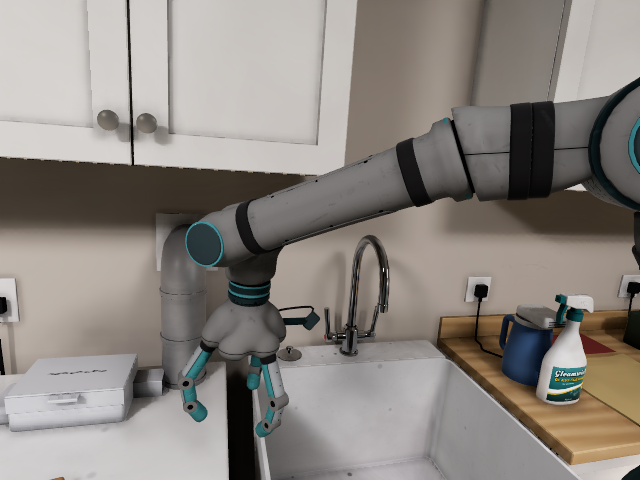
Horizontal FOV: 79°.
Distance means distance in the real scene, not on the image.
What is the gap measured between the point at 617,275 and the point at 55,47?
1714 millimetres

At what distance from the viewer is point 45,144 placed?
2.027 feet

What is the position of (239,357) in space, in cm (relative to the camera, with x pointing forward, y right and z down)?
(52.0, -10.8, 15.7)

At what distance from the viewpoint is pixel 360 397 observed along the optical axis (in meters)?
1.07

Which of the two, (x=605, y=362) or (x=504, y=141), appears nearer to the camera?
(x=504, y=141)

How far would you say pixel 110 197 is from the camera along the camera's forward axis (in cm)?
92.9

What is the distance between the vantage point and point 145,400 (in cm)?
85.1

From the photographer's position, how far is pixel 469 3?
1.04 metres

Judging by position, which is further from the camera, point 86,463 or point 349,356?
point 349,356

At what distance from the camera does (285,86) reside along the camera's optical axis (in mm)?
695

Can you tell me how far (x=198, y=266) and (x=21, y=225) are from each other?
428 mm

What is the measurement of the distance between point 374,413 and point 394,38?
101.3 centimetres

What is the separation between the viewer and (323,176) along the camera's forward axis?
0.39 m

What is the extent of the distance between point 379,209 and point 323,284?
764 millimetres

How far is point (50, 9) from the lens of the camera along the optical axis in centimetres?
58.9

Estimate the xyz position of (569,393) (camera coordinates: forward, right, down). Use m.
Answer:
(0.915, 0.588, 0.362)

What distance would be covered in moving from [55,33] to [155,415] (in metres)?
0.72

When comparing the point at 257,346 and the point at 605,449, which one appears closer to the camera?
the point at 257,346

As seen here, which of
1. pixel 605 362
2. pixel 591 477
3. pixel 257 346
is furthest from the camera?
pixel 605 362

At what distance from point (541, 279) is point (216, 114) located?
1168mm

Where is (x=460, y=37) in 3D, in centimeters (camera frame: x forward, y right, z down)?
(105.3, 38.1, -54.9)

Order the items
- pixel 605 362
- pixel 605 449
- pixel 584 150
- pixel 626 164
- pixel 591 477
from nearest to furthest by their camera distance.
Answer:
pixel 626 164
pixel 584 150
pixel 605 449
pixel 591 477
pixel 605 362

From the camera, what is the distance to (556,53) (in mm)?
821
